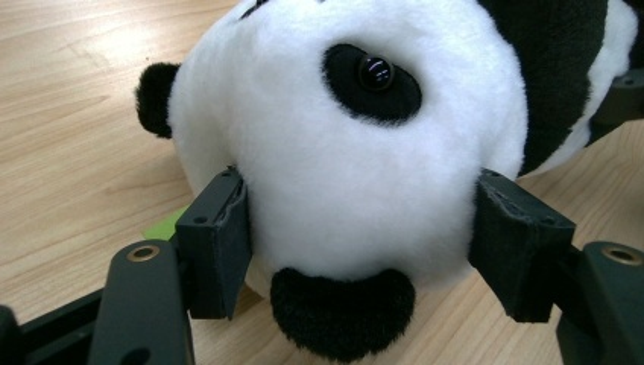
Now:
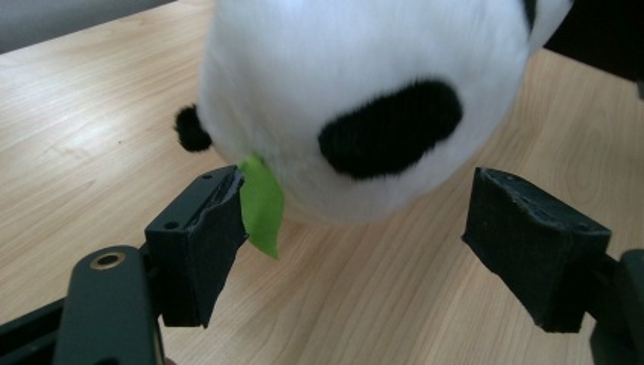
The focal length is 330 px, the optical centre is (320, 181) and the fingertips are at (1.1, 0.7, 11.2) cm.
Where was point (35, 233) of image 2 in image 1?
[26, 141]
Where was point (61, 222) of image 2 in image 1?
[58, 136]
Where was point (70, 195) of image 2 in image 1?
[76, 106]
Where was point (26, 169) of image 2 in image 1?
[34, 64]
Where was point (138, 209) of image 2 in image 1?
[151, 141]
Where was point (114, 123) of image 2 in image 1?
[146, 36]
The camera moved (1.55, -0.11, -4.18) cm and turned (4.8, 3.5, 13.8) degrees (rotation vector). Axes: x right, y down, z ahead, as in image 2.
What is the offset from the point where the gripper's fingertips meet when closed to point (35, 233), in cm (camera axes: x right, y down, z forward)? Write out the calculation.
In image 1: (26, 141)
Lens distortion: small
Corrected for the turn = (26, 141) rotated by (-4.8, -3.5, -13.8) degrees = (-11, 245)
Disparity in x = -11 - 35 = -46 px
Pixels from centre = -11 - 320 = -331 px
Depth = (focal length × move right - pixels from centre × move ahead) / disparity = (330 × 1.55 - (-331) × (-4.18)) / (-46) = (511.5 - 1383.58) / (-46) = -872.08 / (-46) = 19.0 cm
Right of the camera ≈ -16.6 cm
Down from the camera ≈ 3.0 cm
Offset = (right, down, depth) - fingertips = (-16.6, 3.0, 19.0) - (1.1, 0.7, 11.2) = (-17.7, 2.3, 7.8) cm
Would closing now pinch that exact spot? no
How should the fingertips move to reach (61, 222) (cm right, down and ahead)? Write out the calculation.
In image 1: (58, 136)
Lens distortion: small
Corrected for the turn = (58, 136) rotated by (-4.8, -3.5, -13.8) degrees = (23, 231)
Disparity in x = 23 - 61 = -38 px
Pixels from centre = 23 - 320 = -297 px
Depth = (focal length × move right - pixels from centre × move ahead) / disparity = (330 × 1.55 - (-297) × (-4.18)) / (-38) = (511.5 - 1241.46) / (-38) = -729.96 / (-38) = 19.2 cm
Right of the camera ≈ -15.3 cm
Down from the camera ≈ 2.4 cm
Offset = (right, down, depth) - fingertips = (-15.3, 2.4, 19.2) - (1.1, 0.7, 11.2) = (-16.4, 1.7, 8.0) cm
Would closing now pinch that exact spot? no
